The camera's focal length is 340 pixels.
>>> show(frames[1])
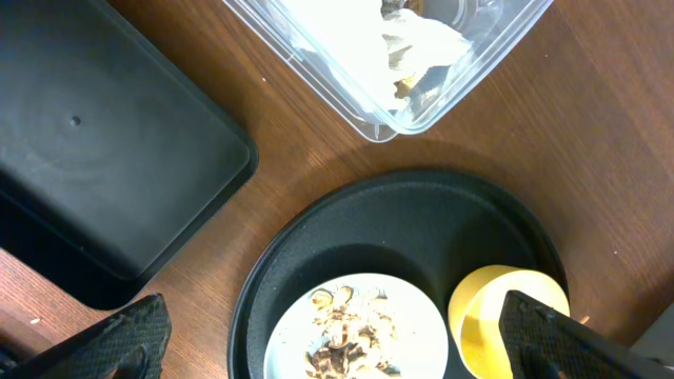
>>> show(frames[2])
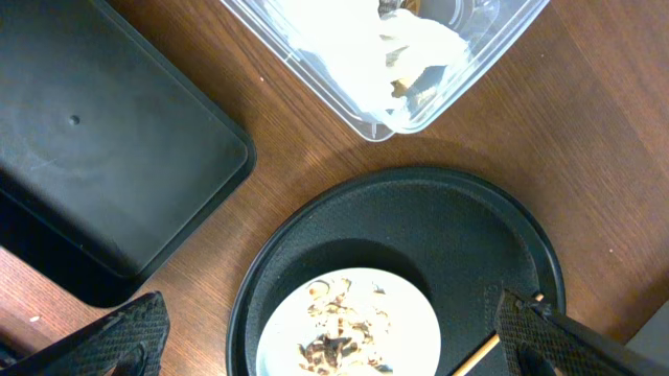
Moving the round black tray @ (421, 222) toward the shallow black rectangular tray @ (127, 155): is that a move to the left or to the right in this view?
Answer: left
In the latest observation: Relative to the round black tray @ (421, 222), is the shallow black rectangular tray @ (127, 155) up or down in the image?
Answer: up
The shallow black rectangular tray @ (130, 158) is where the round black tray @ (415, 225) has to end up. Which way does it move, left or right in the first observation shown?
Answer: left
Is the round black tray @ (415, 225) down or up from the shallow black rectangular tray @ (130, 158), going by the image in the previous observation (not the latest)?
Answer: down
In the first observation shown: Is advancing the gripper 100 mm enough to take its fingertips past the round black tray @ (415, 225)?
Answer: No
